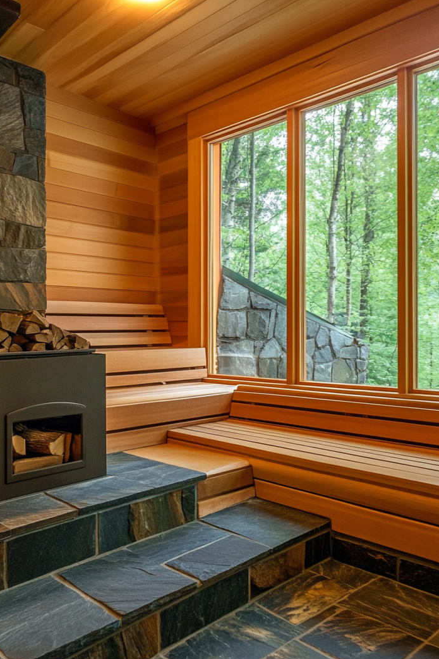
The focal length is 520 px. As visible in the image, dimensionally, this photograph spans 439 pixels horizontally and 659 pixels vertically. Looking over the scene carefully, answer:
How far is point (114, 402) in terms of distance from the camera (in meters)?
2.85

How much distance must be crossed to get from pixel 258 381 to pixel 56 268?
167 cm

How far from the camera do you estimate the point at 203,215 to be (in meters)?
4.00

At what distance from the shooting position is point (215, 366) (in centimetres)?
393

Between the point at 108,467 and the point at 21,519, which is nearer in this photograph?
the point at 21,519

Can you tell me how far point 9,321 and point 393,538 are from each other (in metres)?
1.85

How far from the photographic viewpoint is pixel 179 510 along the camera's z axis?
2.29 metres

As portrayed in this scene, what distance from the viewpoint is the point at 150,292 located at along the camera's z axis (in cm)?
440

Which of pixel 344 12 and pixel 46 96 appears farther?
pixel 46 96

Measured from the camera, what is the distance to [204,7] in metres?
2.83

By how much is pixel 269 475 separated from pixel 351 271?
1329 mm

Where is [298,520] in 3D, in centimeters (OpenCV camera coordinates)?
(36, 87, 236)

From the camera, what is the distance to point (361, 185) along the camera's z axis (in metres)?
3.10

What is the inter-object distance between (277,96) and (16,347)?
2.38 m

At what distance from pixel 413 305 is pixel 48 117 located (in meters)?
2.79

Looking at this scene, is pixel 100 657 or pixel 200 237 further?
pixel 200 237

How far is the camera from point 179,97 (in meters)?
3.97

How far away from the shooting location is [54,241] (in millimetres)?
3740

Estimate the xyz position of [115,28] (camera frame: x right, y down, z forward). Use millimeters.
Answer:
(-599, -1743, 3011)

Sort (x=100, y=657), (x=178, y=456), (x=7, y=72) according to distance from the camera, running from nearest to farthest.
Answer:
(x=100, y=657)
(x=178, y=456)
(x=7, y=72)

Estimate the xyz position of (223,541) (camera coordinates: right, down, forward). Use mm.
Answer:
(18, 875, 2134)

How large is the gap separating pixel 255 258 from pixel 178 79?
1369mm

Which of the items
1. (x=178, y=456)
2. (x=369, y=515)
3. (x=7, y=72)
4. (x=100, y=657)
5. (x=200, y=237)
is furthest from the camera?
(x=200, y=237)
